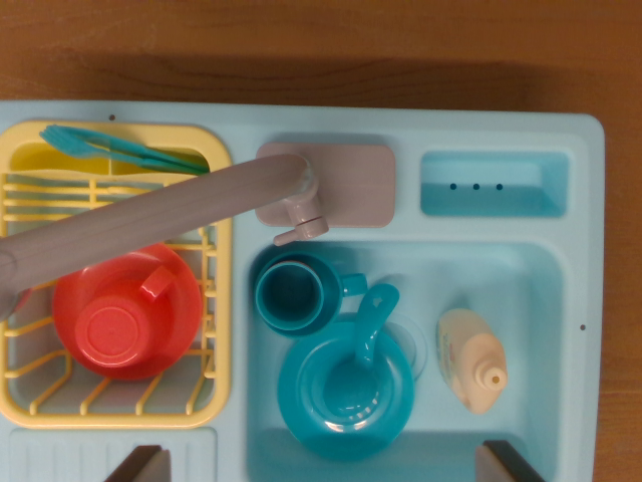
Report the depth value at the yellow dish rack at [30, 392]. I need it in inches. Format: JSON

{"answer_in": 15.0}

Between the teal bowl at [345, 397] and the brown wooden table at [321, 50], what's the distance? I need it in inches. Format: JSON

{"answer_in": 10.2}

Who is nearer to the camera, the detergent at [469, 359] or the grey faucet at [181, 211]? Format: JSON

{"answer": "grey faucet"}

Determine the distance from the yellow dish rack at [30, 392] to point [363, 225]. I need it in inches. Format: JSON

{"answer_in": 9.0}

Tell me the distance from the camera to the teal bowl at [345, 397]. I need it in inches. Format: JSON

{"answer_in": 16.3}

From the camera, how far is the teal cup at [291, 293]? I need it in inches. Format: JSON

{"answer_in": 16.5}

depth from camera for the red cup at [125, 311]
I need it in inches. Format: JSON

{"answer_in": 14.9}

